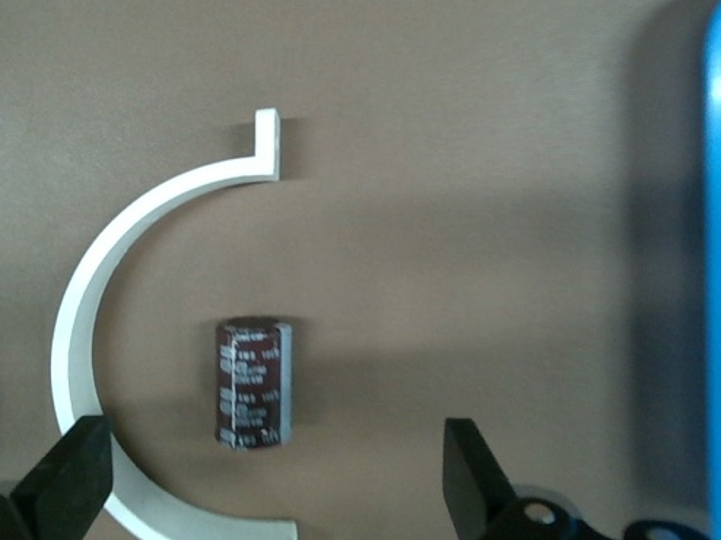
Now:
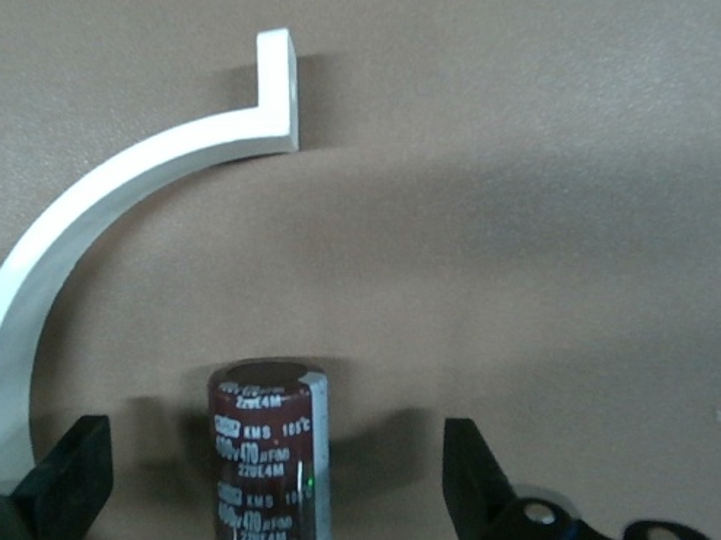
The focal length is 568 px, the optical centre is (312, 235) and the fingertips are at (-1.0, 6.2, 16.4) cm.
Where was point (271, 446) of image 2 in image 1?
[255, 364]
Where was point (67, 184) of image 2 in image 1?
[125, 197]
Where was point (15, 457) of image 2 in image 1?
[85, 380]
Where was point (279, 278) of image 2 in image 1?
[263, 263]
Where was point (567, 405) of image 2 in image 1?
[450, 354]
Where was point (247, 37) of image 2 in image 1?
[249, 104]
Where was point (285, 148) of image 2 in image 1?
[270, 179]
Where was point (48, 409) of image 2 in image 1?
[105, 347]
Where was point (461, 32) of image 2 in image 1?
[388, 108]
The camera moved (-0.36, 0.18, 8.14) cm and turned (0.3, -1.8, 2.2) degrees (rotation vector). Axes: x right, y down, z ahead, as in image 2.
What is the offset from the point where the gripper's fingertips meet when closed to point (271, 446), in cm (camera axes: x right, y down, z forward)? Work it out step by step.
In image 1: (255, 364)
Lens distortion: small
Without the rotation = (255, 364) rotated by (-0.3, 1.8, -2.2) degrees = (278, 369)
Parallax in y = 369 - 446 = -77 px
Pixels from centre = 369 - 235 = 134 px
Depth = (focal length * move down - pixels from centre * move ahead) / parallax = (568 * 0.18 - 134 * 8.14) / (-77) = (102.24 - 1090.76) / (-77) = -988.52 / (-77) = 12.8 cm
Right of the camera = (x - centre x) * depth / focal length = (271 - 312) * 12.8 / 568 = -0.9 cm
Down from the camera = (y - centre y) * depth / focal length = (446 - 235) * 12.8 / 568 = 4.8 cm
Offset = (right, down, depth) - fingertips = (-0.9, 4.8, 12.8) - (-1.0, 6.2, 16.4) = (0.1, -1.4, -3.6) cm
Would closing now pinch that exact spot? maybe
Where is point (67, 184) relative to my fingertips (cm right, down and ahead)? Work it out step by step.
In image 1: (125, 197)
Lens distortion: small
Without the rotation = (125, 197) rotated by (-0.3, 1.8, -2.2) degrees = (143, 207)
Parallax in x = 143 - 67 = 76 px
Pixels from centre = 143 - 312 = -169 px
Depth = (focal length * move right - pixels from centre * move ahead) / parallax = (568 * (-0.36) - (-169) * 8.14) / 76 = (-204.48 - (-1375.66)) / 76 = 1171.18 / 76 = 15.4 cm
Right of the camera = (x - centre x) * depth / focal length = (67 - 312) * 15.4 / 568 = -6.6 cm
Down from the camera = (y - centre y) * depth / focal length = (184 - 235) * 15.4 / 568 = -1.4 cm
Offset = (right, down, depth) - fingertips = (-6.6, -1.4, 15.4) - (-1.0, 6.2, 16.4) = (-5.6, -7.6, -1.0) cm
Would closing now pinch that exact spot? no
